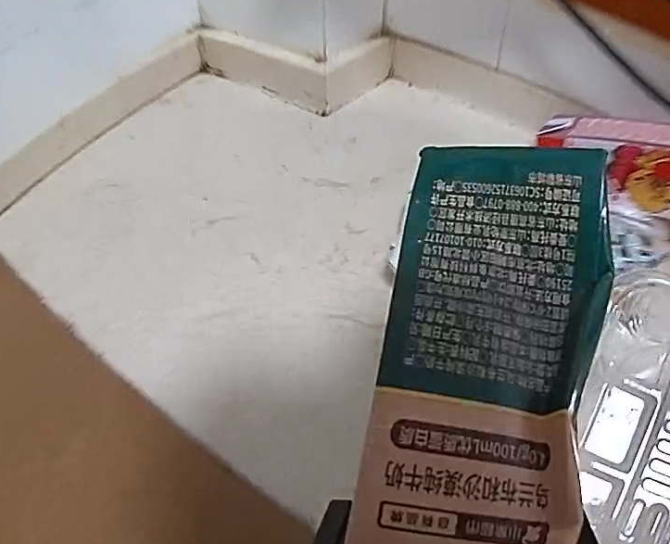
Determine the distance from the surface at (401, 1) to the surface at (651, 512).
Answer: Approximately 40.3 centimeters.
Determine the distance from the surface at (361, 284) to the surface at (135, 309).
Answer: Approximately 13.4 centimeters.
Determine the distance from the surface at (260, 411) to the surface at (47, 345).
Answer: Approximately 14.0 centimeters.
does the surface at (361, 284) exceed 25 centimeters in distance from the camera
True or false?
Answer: true
